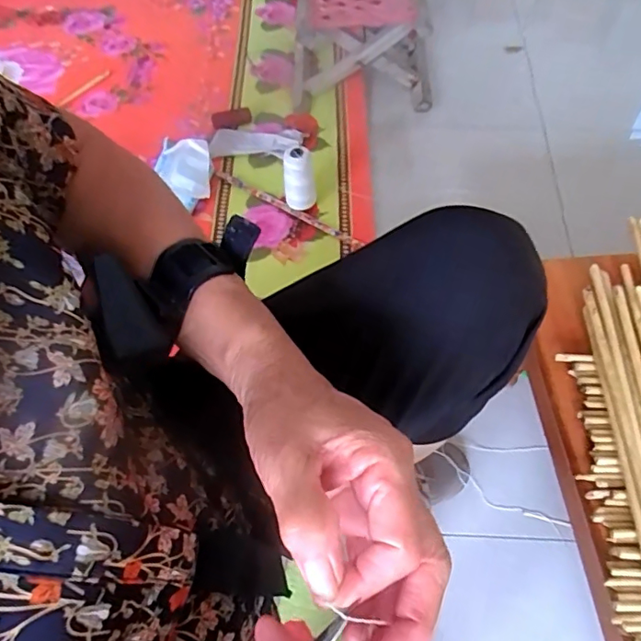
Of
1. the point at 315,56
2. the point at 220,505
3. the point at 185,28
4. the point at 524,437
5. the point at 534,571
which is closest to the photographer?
the point at 220,505

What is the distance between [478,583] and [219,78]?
1.04 m

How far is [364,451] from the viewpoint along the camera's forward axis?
239mm

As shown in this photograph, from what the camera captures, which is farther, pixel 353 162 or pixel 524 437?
pixel 353 162

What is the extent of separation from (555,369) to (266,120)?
785 mm

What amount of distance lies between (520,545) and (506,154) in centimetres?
74.0

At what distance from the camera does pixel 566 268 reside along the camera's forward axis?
0.58m

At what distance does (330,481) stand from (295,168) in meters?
0.70

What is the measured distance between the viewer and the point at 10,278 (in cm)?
22.9

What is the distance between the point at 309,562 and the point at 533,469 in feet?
1.87

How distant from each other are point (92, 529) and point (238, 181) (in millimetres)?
835

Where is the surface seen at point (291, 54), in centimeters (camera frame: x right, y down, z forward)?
(-5.8, -55.5, 113.2)

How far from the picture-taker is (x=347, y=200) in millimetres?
957

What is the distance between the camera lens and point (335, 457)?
9.54 inches

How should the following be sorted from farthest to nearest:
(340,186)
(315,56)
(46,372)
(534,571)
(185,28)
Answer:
(185,28), (315,56), (340,186), (534,571), (46,372)

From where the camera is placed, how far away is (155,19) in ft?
4.07

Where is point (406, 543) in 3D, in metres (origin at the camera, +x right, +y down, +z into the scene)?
(0.036, 0.094, 0.219)

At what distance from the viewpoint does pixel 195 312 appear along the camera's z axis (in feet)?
1.01

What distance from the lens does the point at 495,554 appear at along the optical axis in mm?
649

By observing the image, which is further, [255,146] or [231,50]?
[231,50]

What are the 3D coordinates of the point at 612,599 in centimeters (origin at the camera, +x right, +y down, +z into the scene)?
(23.5, 22.4, 41.0)

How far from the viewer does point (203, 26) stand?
1.21 metres

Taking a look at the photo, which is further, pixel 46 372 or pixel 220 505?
pixel 220 505
